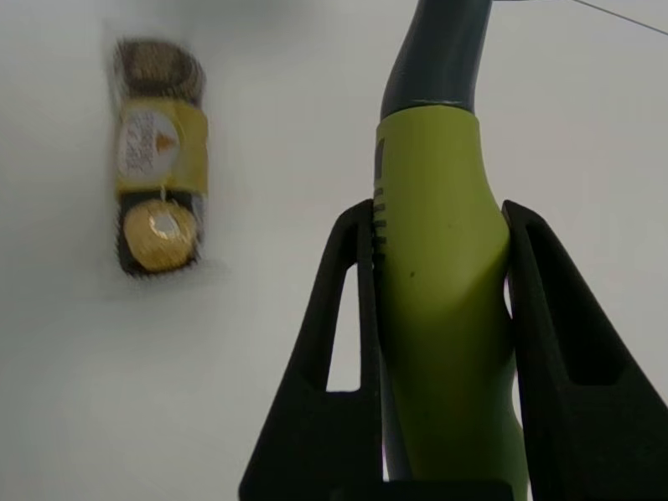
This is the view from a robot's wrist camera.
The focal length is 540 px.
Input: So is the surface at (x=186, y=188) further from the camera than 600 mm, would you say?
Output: No.
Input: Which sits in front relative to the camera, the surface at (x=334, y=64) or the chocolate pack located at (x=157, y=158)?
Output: The chocolate pack located at (x=157, y=158).
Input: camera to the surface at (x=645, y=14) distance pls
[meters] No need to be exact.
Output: Approximately 0.37 m.
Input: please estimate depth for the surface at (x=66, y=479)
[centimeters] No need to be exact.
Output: Approximately 26 cm.
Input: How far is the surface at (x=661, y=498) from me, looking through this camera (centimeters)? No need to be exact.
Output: Approximately 6 cm.
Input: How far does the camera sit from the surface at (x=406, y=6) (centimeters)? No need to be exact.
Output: Approximately 33 cm.
